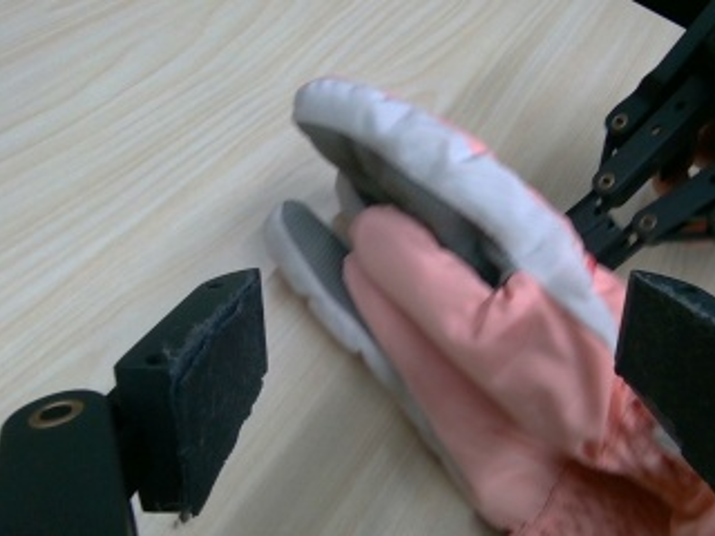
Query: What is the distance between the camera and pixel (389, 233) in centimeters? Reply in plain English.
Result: Roughly 15.9 centimetres from the viewpoint.
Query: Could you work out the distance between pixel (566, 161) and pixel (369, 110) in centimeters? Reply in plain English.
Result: Just about 16.4 centimetres.
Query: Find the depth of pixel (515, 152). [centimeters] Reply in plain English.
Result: Its depth is about 26.6 centimetres.
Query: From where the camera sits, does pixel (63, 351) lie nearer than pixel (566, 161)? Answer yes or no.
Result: Yes
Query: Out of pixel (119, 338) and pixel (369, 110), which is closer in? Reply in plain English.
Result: Pixel (369, 110) is closest.
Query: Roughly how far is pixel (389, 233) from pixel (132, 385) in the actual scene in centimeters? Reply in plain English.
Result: It's about 10.5 centimetres.
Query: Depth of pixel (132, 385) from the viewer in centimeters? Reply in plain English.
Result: About 6.6 centimetres from the camera.
